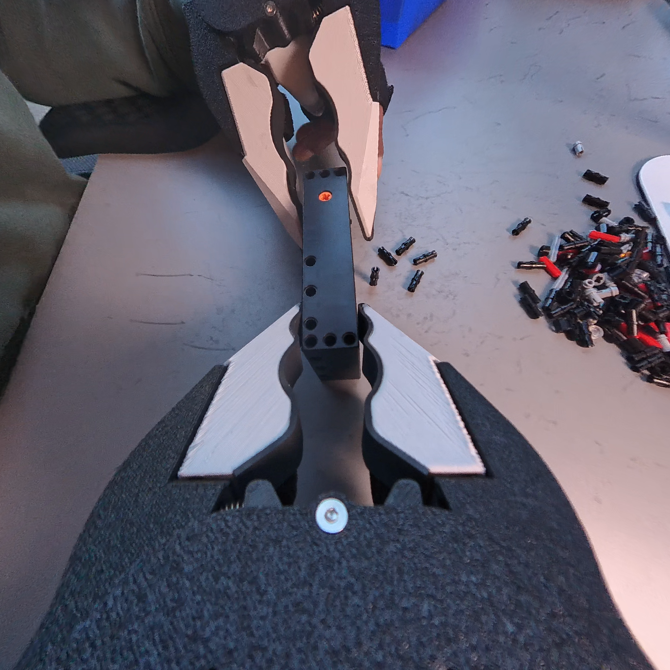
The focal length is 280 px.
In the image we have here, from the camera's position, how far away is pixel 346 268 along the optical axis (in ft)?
0.425

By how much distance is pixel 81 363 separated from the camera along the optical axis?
0.583 ft

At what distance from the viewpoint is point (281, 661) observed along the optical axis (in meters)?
0.037

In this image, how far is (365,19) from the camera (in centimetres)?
13.2

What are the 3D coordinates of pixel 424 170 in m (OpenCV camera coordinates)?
(0.073, -0.133, 0.228)

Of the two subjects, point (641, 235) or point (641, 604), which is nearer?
point (641, 604)

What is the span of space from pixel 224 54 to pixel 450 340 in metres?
0.198

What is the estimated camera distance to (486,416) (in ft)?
0.250

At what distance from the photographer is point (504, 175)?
0.728 ft

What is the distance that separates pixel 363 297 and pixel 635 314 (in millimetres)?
154

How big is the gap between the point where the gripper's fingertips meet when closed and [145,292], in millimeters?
140

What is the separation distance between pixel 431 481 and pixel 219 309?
0.168m

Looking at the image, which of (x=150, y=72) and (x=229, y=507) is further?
(x=150, y=72)

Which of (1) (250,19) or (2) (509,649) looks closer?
(2) (509,649)

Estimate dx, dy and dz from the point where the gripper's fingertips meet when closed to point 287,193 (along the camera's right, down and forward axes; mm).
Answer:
(-27, -65, 6)

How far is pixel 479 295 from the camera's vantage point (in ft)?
0.602

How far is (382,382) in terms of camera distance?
8.7 cm

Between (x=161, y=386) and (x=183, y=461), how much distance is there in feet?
0.415

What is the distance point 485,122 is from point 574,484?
0.923ft

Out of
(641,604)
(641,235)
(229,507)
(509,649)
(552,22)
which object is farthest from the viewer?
(552,22)

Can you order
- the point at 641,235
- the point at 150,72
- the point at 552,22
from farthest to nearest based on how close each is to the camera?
the point at 552,22
the point at 150,72
the point at 641,235

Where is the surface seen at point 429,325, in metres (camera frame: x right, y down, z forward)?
(0.060, -0.006, 0.178)

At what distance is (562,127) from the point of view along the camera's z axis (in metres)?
0.239

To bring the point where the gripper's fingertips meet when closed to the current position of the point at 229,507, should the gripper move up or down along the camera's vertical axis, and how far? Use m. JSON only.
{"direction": "down", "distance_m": 0.052}

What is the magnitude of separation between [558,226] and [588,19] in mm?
295

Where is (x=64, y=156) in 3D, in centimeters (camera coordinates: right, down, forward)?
(-24.6, -16.2, 25.5)

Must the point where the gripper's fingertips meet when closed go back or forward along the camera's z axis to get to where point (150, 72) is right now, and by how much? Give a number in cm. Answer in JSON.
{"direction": "forward", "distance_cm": 7.7}
